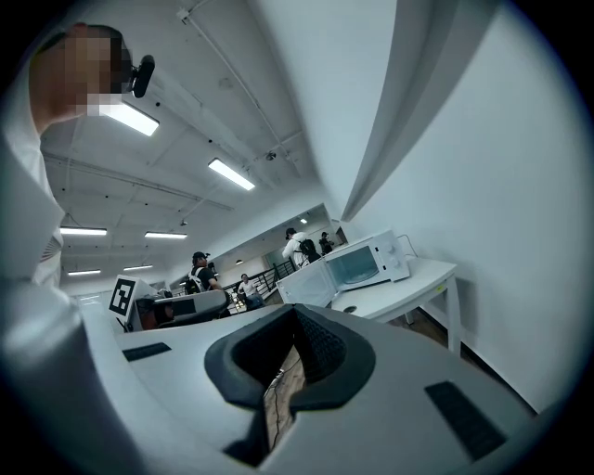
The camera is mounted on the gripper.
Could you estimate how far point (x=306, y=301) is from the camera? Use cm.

Its depth is about 61.8 cm.

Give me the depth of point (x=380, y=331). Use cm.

I'd estimate 5.8 cm.

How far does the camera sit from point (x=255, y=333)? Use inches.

2.7 in, roughly.

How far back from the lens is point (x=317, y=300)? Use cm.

Maybe 67.0 cm.

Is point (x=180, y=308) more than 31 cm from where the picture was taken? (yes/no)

no

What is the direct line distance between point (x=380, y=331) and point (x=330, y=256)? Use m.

About 0.747 m, straight-line.

